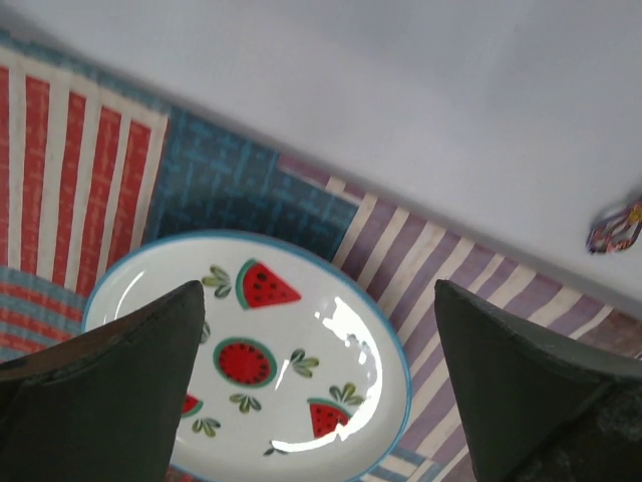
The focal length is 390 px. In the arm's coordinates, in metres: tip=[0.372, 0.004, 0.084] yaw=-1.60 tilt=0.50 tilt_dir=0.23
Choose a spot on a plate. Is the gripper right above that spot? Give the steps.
Plate: pixel (299, 394)
Going straight down, the gripper lands at: (336, 230)
Gap right in the image ~ -0.023 m
Gap up in the image ~ -0.114 m
Image right, in the arm's axes = (cos(yaw), sin(yaw)) = (cos(-1.60), sin(-1.60)) = (-0.029, -1.000)
Image up, in the arm's axes = (-sin(yaw), cos(yaw)) = (1.000, -0.029)
Move = gap right * image right + gap up * image up = -0.023 * (-0.029, -1.000) + (-0.114) * (1.000, -0.029) = (-0.113, 0.026) m
New position = tip + move = (0.372, 0.004) + (-0.113, 0.026) = (0.259, 0.030) m
Distance to move = sqrt((-0.113)**2 + 0.026**2) = 0.116 m
Lined up (within 0.02 m)? 0.116 >= 0.02, so no
